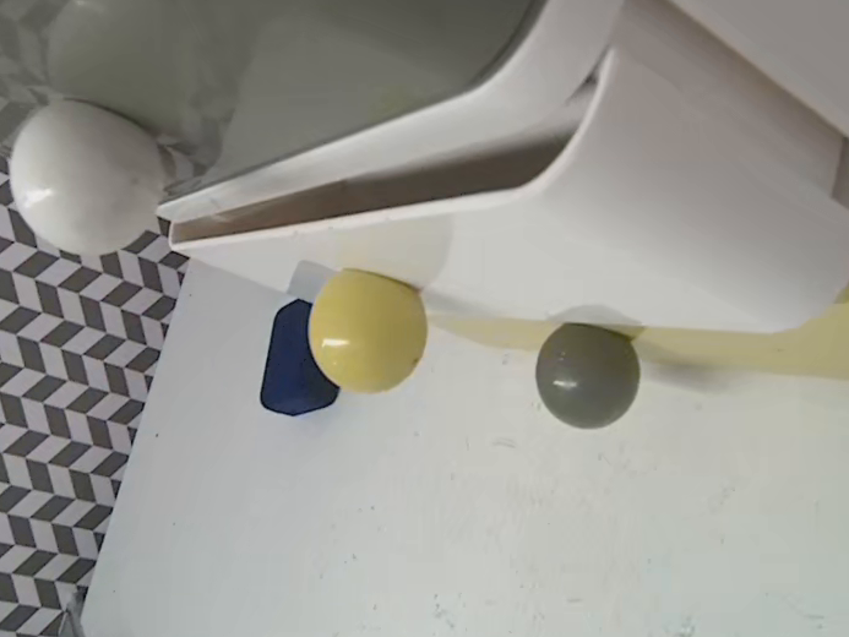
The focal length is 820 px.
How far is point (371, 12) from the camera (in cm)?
8.5
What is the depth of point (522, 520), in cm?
27.1
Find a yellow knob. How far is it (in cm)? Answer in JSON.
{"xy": [364, 328], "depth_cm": 18.3}
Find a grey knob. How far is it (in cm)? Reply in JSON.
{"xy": [586, 374], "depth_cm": 19.6}
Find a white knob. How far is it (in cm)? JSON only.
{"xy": [90, 178], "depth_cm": 14.5}
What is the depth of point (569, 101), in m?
0.094
